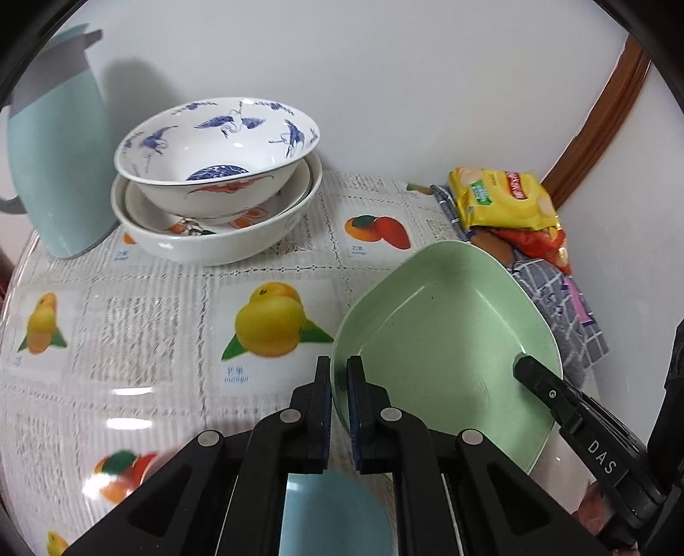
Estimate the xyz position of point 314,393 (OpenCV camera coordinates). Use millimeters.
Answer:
(-8, 34, 90)

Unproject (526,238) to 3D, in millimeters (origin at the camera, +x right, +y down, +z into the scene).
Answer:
(311, -97, 343)

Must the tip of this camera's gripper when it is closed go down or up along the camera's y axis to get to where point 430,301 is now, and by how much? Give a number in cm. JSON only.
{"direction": "up", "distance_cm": 3.2}

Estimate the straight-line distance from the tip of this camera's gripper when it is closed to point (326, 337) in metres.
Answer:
0.077

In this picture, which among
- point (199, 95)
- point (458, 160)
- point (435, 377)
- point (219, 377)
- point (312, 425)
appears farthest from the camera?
point (458, 160)

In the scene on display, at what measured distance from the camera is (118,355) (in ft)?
0.490

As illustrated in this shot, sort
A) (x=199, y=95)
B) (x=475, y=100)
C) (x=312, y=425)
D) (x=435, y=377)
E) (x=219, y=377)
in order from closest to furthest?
1. (x=312, y=425)
2. (x=435, y=377)
3. (x=219, y=377)
4. (x=199, y=95)
5. (x=475, y=100)

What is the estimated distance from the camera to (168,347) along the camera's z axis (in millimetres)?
167

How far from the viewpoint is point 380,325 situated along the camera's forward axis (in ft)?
0.478

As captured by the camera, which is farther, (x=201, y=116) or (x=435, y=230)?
(x=435, y=230)

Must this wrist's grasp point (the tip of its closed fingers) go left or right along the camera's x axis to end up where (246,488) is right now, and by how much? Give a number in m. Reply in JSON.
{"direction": "left", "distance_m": 0.021}

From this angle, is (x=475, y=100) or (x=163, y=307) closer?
(x=163, y=307)

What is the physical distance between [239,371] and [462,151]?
0.453 m

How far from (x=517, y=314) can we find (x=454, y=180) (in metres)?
0.277

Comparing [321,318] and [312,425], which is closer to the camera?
[312,425]

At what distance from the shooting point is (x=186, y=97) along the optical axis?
0.648 feet

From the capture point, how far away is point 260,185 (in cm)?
16.4

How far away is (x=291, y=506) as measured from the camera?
125mm

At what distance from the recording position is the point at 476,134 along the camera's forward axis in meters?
0.330

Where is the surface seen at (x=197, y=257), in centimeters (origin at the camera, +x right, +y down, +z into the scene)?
(-10.2, -3.0, 17.1)

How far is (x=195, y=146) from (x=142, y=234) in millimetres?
144

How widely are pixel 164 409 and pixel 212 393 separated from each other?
40 millimetres

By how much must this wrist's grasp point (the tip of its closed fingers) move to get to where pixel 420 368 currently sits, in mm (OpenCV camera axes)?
(47, 6, 11)

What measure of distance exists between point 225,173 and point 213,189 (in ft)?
0.380

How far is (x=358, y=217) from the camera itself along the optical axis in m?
0.298

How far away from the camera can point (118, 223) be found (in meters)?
0.206

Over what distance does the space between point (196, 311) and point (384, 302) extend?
0.477ft
